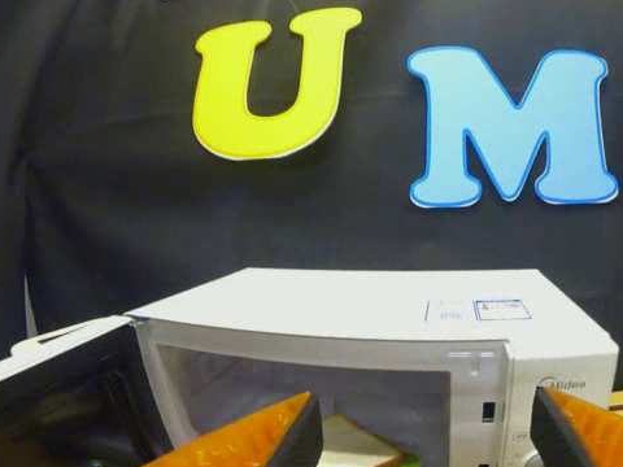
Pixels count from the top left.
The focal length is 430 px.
The picture puts the white microwave at pixel (367, 308) at a depth of 38.8 centimeters.
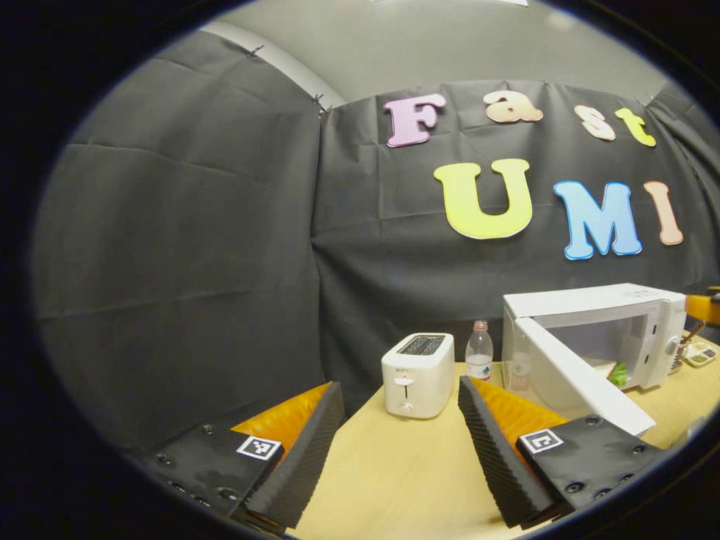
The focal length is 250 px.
The picture puts point (421, 456) at a depth of 31.3 centimeters.
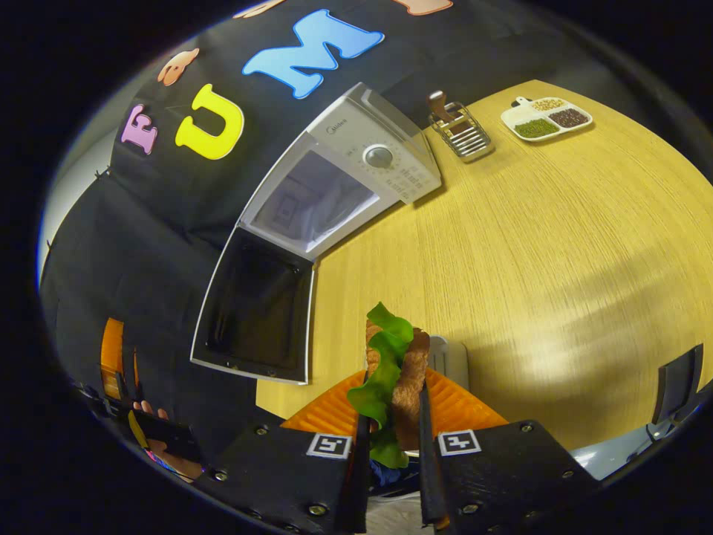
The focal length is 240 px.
The picture puts the white microwave at pixel (360, 172) at a depth of 38.9 centimeters.
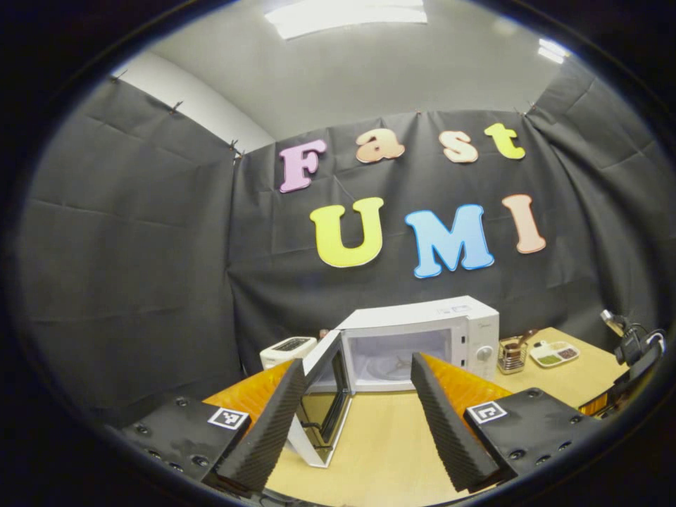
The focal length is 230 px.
The picture puts the white appliance at pixel (287, 349) at a depth of 69.5 centimeters.
